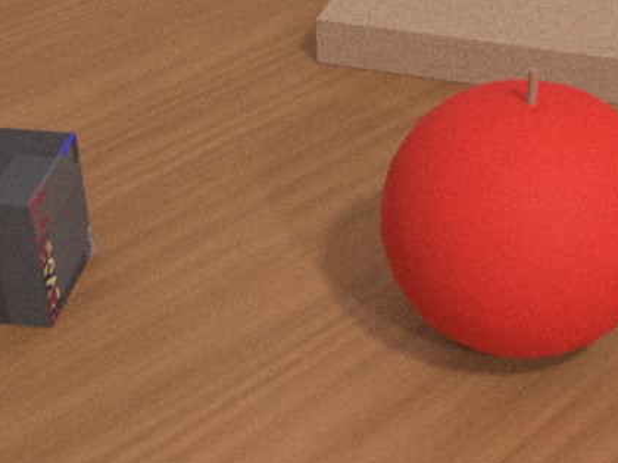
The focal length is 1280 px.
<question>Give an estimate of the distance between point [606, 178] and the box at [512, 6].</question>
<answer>Around 7.9 in, point to point.</answer>
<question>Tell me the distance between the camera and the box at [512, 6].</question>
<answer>Approximately 20.2 in.</answer>
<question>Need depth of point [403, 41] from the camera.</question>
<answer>Roughly 19.7 in from the viewpoint.</answer>
